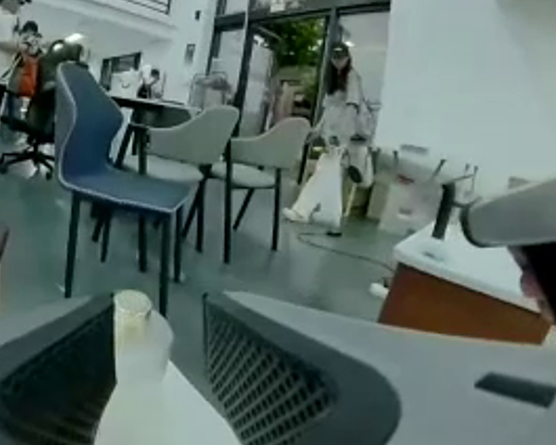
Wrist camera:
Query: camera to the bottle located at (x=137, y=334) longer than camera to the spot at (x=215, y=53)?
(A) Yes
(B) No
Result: B
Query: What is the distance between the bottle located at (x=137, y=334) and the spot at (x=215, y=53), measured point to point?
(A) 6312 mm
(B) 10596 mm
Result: A
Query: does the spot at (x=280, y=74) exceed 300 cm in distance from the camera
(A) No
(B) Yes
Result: B
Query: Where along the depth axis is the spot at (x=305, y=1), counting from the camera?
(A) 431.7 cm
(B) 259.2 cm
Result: A
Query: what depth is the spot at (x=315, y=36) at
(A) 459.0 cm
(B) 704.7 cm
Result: A
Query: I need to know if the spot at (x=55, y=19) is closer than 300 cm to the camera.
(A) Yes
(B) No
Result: B
